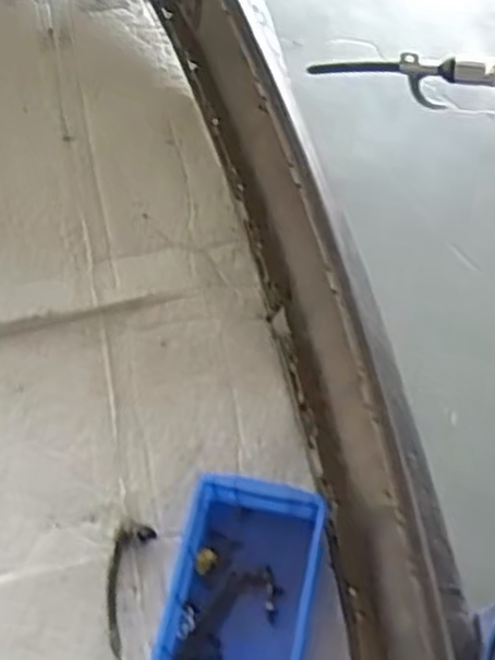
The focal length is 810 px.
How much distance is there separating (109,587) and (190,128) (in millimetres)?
631

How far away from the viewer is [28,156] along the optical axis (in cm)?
115.3

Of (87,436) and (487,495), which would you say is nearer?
(87,436)

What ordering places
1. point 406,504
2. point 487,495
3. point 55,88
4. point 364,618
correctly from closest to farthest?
point 406,504
point 364,618
point 55,88
point 487,495

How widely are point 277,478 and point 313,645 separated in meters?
0.171

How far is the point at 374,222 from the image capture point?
5.492ft

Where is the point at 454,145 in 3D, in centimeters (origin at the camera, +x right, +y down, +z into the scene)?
(45.0, -40.2, 175.1)

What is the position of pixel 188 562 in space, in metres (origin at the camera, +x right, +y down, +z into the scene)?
(-0.060, 0.235, 0.836)

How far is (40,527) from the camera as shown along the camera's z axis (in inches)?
35.09

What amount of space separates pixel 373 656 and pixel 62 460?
39.1 cm

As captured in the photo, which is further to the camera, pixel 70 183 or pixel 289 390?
pixel 70 183

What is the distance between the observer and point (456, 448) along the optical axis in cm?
146.2

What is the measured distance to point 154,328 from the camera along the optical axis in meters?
0.993

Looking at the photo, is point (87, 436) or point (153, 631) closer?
point (153, 631)

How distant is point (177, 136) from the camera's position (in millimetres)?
1151

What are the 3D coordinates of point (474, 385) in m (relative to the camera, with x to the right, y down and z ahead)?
(0.428, 0.104, 1.529)

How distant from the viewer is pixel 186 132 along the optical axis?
3.777 ft

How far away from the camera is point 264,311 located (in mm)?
1008

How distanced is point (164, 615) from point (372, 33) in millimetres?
1761

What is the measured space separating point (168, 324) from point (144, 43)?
20.47 inches

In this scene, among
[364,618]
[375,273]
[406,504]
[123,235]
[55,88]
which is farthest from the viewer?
[375,273]

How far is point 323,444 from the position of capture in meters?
0.899

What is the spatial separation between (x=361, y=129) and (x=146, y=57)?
69.7 centimetres
